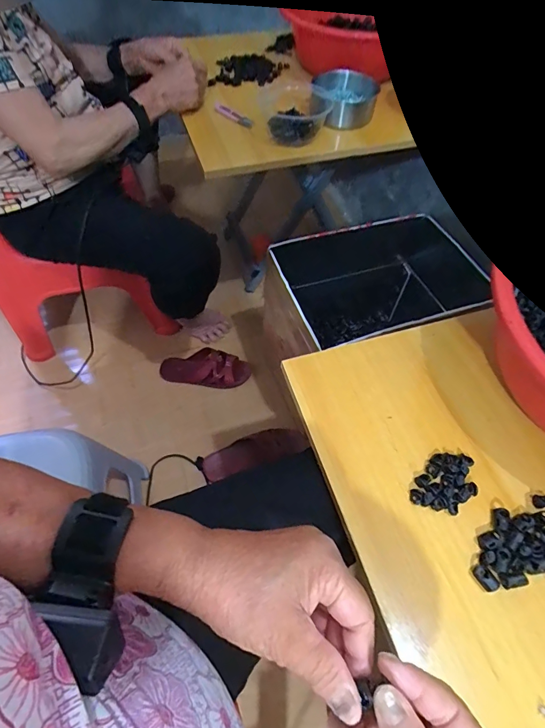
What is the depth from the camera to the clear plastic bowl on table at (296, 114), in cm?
74.9
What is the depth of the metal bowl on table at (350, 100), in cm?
76.9
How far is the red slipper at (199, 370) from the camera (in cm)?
100.6
